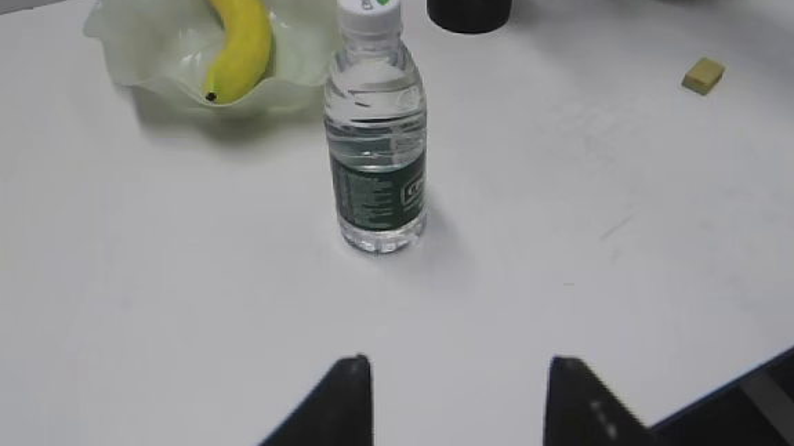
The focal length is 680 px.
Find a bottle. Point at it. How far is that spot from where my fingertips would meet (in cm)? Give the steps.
Where the fingertips would meet: at (457, 424), depth ≈ 12.0 cm
Bottle: at (376, 102), depth ≈ 35.5 cm
Forward = object depth - fingertip depth = 35.5 - 12.0 = 23.5 cm
Right of the fingertips ≈ -3.7 cm
Down from the fingertips ≈ -9.8 cm
Total distance = √(forward² + right² + down²) = √(23.5² + (-3.7)² + (-9.8)²) = 25.7 cm
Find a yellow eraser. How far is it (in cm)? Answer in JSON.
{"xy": [707, 72], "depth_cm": 55.9}
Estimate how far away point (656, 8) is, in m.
0.64
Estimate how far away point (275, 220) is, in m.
0.46
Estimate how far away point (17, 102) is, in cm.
52.8
